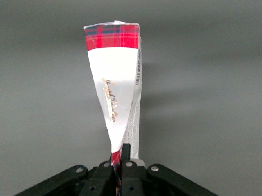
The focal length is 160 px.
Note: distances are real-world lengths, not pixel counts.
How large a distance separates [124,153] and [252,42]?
39.3 centimetres

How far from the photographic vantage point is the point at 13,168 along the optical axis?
14.58 inches

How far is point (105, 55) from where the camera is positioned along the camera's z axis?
0.436ft

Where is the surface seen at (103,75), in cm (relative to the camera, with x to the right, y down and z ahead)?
(-2.4, -2.1, 13.3)

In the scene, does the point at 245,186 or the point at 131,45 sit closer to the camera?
the point at 131,45

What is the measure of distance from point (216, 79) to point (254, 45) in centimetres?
11.2

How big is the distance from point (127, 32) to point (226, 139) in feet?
1.218

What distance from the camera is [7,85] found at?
13.73 inches

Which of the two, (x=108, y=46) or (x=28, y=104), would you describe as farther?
(x=28, y=104)

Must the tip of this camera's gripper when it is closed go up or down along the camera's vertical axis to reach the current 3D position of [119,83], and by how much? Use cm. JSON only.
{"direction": "up", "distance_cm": 6.6}

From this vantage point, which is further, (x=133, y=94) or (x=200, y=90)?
(x=200, y=90)

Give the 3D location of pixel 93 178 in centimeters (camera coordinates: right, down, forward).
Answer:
(-2.3, 4.7, 9.4)

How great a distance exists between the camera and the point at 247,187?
39.6 centimetres

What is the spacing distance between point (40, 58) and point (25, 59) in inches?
1.29

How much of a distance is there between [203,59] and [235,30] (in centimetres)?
9.5

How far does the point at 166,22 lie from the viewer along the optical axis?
34.4 centimetres

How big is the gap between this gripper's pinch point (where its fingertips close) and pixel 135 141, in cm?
4.4

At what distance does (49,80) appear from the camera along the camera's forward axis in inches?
13.77

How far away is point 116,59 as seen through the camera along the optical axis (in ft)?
0.438

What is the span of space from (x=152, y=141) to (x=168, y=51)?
20.9 centimetres

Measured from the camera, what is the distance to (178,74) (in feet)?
1.172

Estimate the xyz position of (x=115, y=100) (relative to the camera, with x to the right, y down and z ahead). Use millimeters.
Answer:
(-14, 0, 133)

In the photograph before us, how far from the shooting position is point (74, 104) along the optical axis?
358 millimetres

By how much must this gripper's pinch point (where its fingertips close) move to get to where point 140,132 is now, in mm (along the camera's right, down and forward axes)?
(31, 22, 203)

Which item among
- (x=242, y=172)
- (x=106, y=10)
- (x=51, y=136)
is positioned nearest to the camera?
(x=106, y=10)

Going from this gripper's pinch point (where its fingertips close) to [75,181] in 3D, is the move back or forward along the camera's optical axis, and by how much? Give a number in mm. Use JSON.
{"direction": "back", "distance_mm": 63}

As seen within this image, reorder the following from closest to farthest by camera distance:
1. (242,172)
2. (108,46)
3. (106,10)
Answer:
(108,46)
(106,10)
(242,172)
